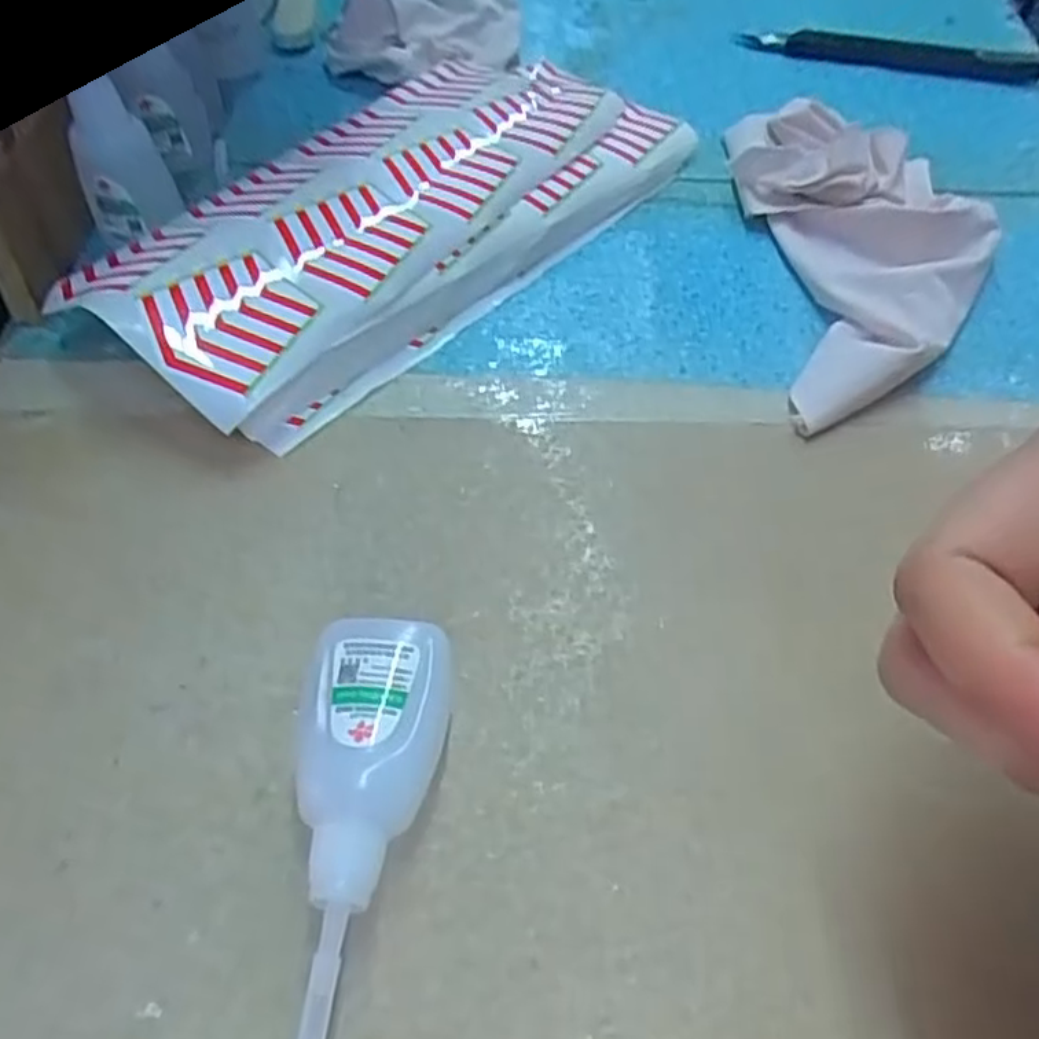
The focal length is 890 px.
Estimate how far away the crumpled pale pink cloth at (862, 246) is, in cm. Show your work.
Edge pixels: (797, 97), (872, 404)
True size ~ 11.7 cm
Size in pixels = sqrt((872 - 797)**2 + (404 - 97)**2) = 316 px
Depth = focal length * true size / size in pixels = 890 * 11.7 / 316 = 33.0 cm
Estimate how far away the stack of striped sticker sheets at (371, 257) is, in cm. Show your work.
Edge pixels: (46, 314), (695, 135)
True size ~ 25.5 cm
Size in pixels = sqrt((695 - 46)**2 + (314 - 135)**2) = 673 px
Depth = focal length * true size / size in pixels = 890 * 25.5 / 673 = 33.7 cm
